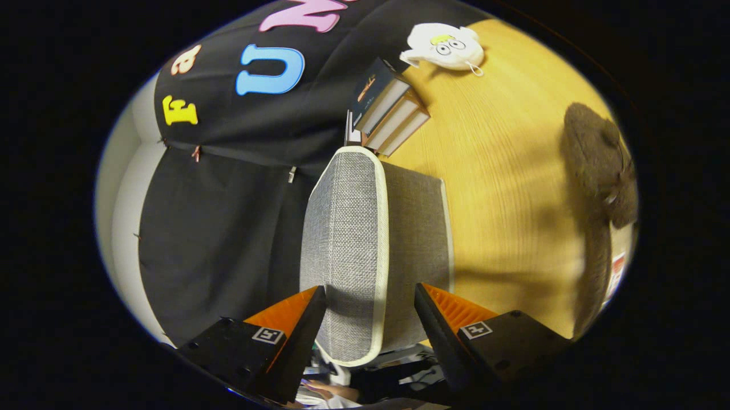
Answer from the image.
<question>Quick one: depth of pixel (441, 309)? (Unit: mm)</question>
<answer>roughly 100 millimeters</answer>
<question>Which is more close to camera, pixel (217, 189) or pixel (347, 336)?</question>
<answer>pixel (347, 336)</answer>
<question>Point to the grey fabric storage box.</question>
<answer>(365, 244)</answer>
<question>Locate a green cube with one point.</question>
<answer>not found</answer>
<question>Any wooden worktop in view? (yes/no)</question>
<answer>yes</answer>
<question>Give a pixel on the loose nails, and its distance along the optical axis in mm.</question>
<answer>no loose nails visible</answer>
